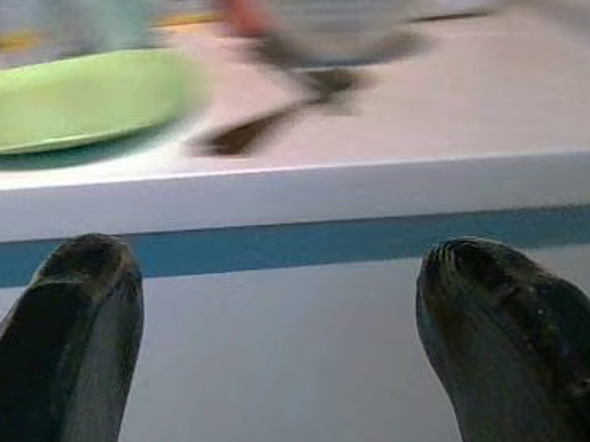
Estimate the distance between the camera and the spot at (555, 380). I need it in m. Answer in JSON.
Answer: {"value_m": 0.068}
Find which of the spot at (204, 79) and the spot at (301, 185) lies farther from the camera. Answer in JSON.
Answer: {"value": "spot at (204, 79)"}
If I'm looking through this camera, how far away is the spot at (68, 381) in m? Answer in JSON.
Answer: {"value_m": 0.063}
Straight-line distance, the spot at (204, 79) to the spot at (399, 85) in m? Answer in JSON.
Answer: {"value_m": 0.152}
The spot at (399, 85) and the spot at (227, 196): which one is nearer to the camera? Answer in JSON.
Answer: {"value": "spot at (227, 196)"}
